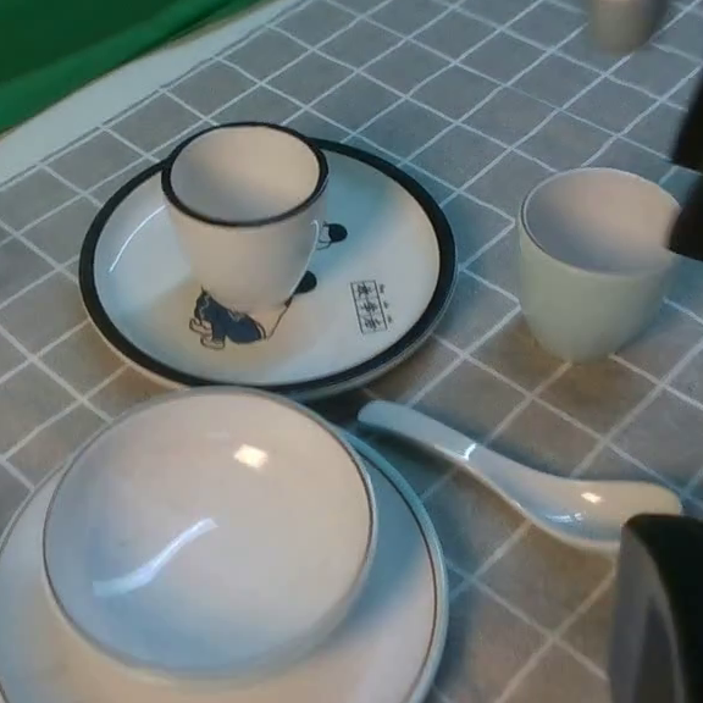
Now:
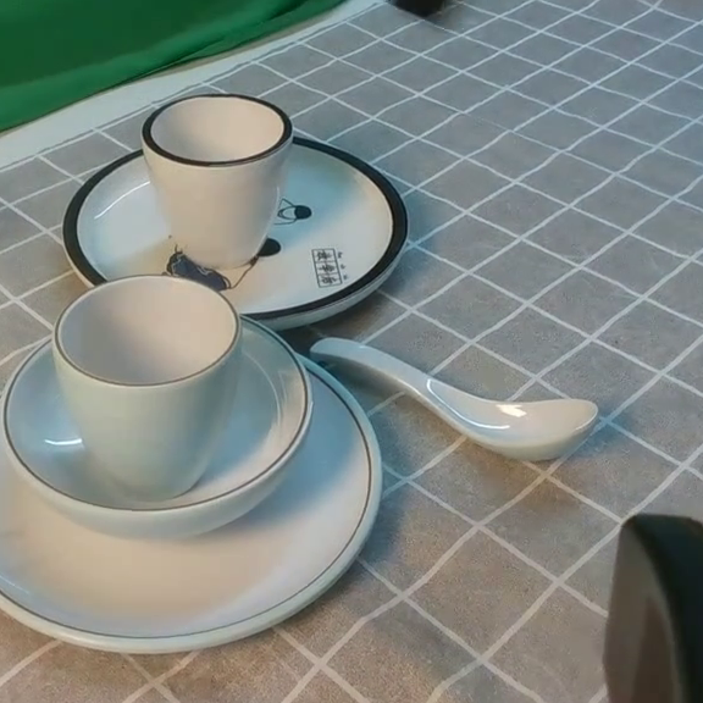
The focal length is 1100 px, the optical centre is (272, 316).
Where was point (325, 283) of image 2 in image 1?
[368, 328]
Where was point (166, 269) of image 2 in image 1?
[194, 314]
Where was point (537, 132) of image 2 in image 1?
[589, 109]
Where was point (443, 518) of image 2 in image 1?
[513, 626]
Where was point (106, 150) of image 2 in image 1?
[116, 154]
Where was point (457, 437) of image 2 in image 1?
[521, 522]
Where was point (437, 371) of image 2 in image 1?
[495, 436]
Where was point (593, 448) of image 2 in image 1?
hidden
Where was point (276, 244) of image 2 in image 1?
[312, 278]
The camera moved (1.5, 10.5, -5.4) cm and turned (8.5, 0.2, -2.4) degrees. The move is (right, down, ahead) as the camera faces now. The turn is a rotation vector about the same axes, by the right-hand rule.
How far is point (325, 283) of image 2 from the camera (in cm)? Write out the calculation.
Same point in image 1: (368, 328)
Lens distortion: small
With the camera's turn undone = (368, 328) rotated by (-8.5, -0.2, 2.4) degrees = (361, 497)
Parallax in y = 497 − 283 = 214 px
Pixels from centre = 497 − 316 = 181 px
Depth = (focal length × move down − pixels from centre × move ahead) / parallax = (1100 × 10.5 − 181 × (-5.4)) / 214 = (11550 − (-977.4)) / 214 = 12527.4 / 214 = 58.5 cm
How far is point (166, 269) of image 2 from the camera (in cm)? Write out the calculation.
Same point in image 1: (194, 314)
Lens distortion: small
With the camera's turn undone = (194, 314) rotated by (-8.5, -0.2, 2.4) degrees = (186, 475)
Parallax in y = 475 − 269 = 206 px
Pixels from centre = 475 − 316 = 159 px
Depth = (focal length × move down − pixels from centre × move ahead) / parallax = (1100 × 10.5 − 159 × (-5.4)) / 206 = (11550 − (-858.6)) / 206 = 12408.6 / 206 = 60.2 cm
